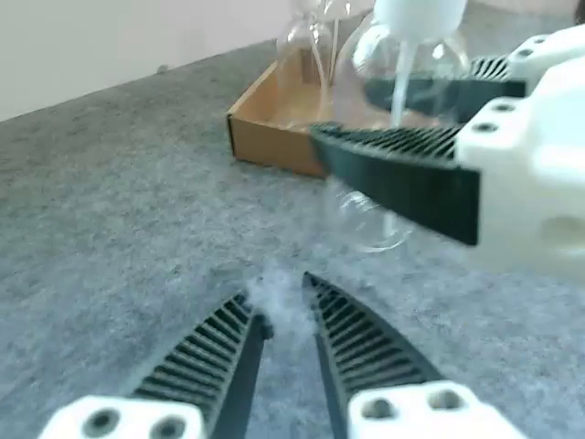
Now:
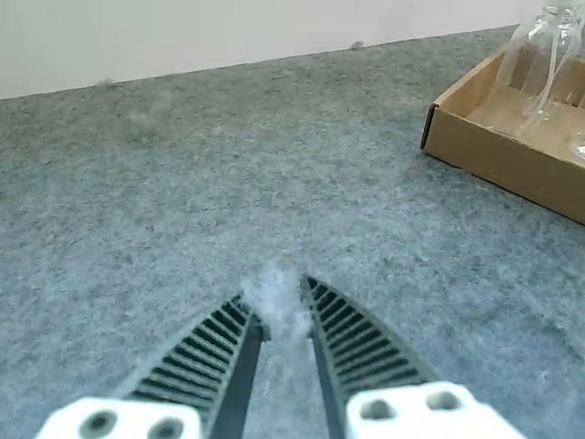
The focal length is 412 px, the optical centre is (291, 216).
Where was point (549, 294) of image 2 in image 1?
[359, 258]
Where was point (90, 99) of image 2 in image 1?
out of view
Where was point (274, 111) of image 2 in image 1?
[82, 150]
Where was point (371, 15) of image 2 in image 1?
[166, 38]
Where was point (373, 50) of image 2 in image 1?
[179, 72]
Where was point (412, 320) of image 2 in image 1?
hidden
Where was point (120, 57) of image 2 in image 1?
out of view
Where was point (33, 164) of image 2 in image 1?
out of view
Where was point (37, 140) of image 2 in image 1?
out of view
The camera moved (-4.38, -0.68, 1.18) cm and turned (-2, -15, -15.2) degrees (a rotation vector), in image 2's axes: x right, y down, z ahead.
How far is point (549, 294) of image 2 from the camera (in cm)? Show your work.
Match in image 1: (359, 258)
Lens distortion: small
Corrected for the turn = (359, 258) rotated by (2, 15, 15.2) degrees = (463, 279)
Parallax in x = 463 - 549 = -86 px
Pixels from centre = 463 - 291 = 172 px
Depth = (focal length * move right - pixels from centre * move ahead) / parallax = (412 * (-4.38) - 172 * 1.18) / (-86) = (-1804.56 - 202.96) / (-86) = -2007.52 / (-86) = 23.3 cm
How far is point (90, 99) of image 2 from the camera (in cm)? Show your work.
Match in image 1: out of view, so can't triangulate
Depth ~ 39.0 cm
